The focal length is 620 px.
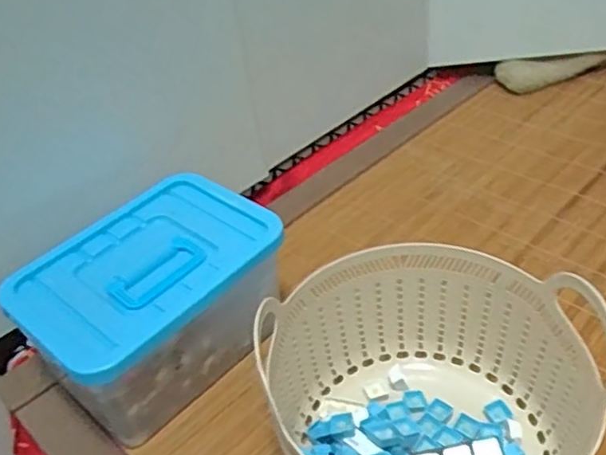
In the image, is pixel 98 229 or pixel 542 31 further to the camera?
pixel 542 31

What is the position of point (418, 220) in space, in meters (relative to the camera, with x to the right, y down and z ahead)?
(0.140, -0.009, 0.751)

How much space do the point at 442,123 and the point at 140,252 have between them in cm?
52.8

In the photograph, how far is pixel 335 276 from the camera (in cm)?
52.4

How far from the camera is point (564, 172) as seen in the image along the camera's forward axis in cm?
80.0

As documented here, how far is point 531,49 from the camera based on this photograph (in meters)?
1.021

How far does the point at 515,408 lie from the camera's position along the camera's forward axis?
20.78 inches

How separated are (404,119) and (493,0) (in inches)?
9.73

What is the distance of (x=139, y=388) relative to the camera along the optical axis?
512 mm

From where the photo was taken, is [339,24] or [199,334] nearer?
[199,334]

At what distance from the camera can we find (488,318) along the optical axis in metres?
0.531

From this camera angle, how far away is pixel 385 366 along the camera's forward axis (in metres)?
0.579

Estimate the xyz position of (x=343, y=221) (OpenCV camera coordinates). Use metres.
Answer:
(0.050, -0.008, 0.774)

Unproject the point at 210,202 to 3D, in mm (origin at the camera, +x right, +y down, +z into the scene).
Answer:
(-90, -24, 611)

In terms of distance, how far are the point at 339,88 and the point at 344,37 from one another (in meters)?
0.068

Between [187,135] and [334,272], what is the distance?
0.278 m

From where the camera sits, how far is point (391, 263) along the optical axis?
21.02 inches

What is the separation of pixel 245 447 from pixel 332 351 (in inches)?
4.38

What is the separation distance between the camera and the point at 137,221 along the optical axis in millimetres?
602

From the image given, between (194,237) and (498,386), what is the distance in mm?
304

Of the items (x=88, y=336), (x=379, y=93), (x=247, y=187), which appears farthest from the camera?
(x=379, y=93)

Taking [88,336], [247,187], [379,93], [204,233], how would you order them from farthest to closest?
[379,93], [247,187], [204,233], [88,336]
